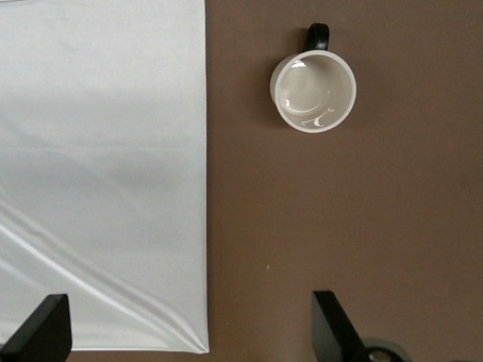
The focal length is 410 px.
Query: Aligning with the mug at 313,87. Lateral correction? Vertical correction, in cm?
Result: right: 14.1, up: 9.5
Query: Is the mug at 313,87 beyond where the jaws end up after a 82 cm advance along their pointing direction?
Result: no
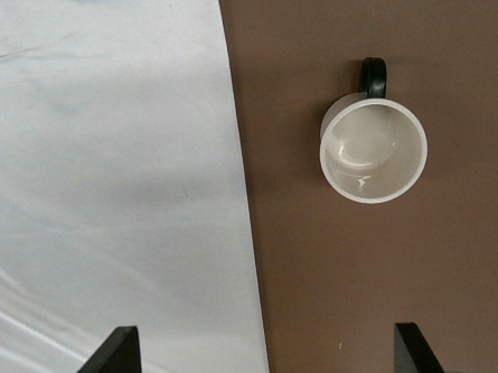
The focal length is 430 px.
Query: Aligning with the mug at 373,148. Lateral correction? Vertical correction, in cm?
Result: right: 9.5, up: 5.1
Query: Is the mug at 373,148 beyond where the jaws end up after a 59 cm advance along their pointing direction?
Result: no
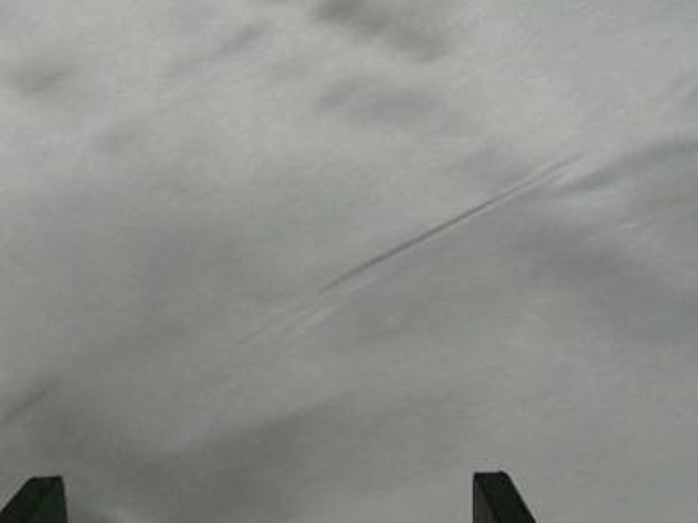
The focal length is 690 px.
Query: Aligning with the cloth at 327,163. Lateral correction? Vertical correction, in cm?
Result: right: 1.5, up: 7.5
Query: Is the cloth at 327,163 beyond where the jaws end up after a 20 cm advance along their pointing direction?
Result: no
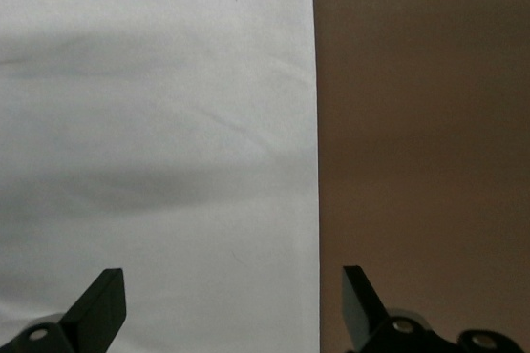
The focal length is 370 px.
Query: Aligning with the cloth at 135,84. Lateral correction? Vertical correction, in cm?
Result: left: 7.2, up: 8.5
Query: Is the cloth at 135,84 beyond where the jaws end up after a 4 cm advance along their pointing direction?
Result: yes
